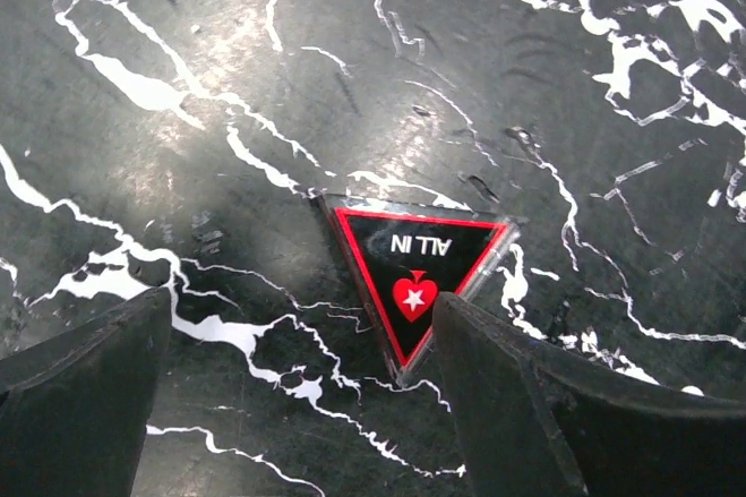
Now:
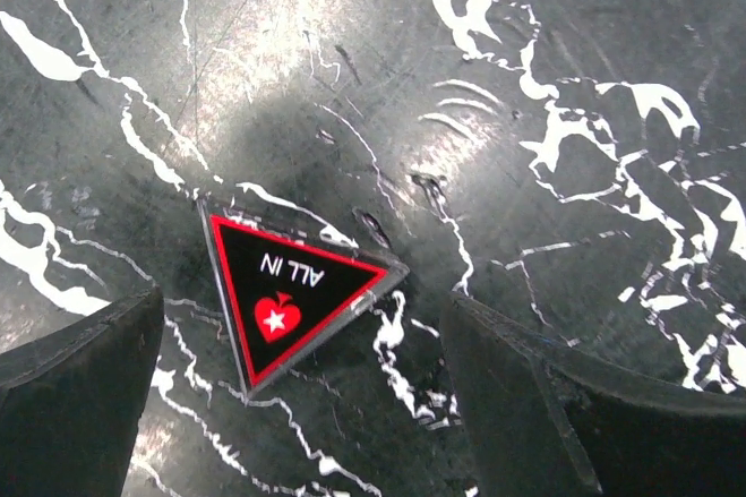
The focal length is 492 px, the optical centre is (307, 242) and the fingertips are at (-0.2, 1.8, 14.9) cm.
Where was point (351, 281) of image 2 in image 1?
[475, 243]
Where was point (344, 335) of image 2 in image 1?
[476, 299]
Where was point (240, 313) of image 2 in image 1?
[380, 299]
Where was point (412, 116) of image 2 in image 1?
[494, 74]
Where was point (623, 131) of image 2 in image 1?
[679, 47]
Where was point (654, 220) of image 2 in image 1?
[724, 123]
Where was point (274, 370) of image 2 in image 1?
[419, 350]
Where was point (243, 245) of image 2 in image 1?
[371, 231]
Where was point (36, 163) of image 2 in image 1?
[151, 198]
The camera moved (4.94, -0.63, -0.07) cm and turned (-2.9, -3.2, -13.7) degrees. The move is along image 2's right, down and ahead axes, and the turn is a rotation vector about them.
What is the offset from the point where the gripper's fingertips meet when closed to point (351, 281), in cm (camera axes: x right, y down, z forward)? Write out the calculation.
Match in image 1: (475, 243)
Lens distortion: small
Without the rotation = (475, 243) rotated by (2.9, 3.2, 13.7) degrees = (504, 262)
Parallax in x = 504 - 351 = 153 px
Pixels from centre = 504 - 307 = 197 px
Depth = (focal length × move right - pixels from centre × move ahead) / parallax = (492 × 4.94 - 197 × (-0.07)) / 153 = (2430.48 - (-13.79)) / 153 = 2444.27 / 153 = 16.0 cm
Right of the camera = (x - centre x) × depth / focal length = (351 - 307) × 16.0 / 492 = 1.4 cm
Down from the camera = (y - centre y) × depth / focal length = (281 - 242) × 16.0 / 492 = 1.3 cm
Offset = (right, down, depth) - fingertips = (1.4, 1.3, 16.0) - (-0.2, 1.8, 14.9) = (1.6, -0.5, 1.1) cm
Is that point where the fingertips would close? maybe
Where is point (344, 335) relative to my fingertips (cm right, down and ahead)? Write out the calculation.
Match in image 1: (476, 299)
Lens distortion: small
Without the rotation = (476, 299) rotated by (2.9, 3.2, 13.7) degrees = (490, 317)
Parallax in x = 490 - 344 = 146 px
Pixels from centre = 490 - 307 = 183 px
Depth = (focal length × move right - pixels from centre × move ahead) / parallax = (492 × 4.94 - 183 × (-0.07)) / 146 = (2430.48 - (-12.81)) / 146 = 2443.29 / 146 = 16.7 cm
Right of the camera = (x - centre x) × depth / focal length = (344 - 307) × 16.7 / 492 = 1.3 cm
Down from the camera = (y - centre y) × depth / focal length = (335 - 242) × 16.7 / 492 = 3.2 cm
Offset = (right, down, depth) - fingertips = (1.3, 3.2, 16.7) - (-0.2, 1.8, 14.9) = (1.5, 1.4, 1.8) cm
Is that point where the fingertips would close? no
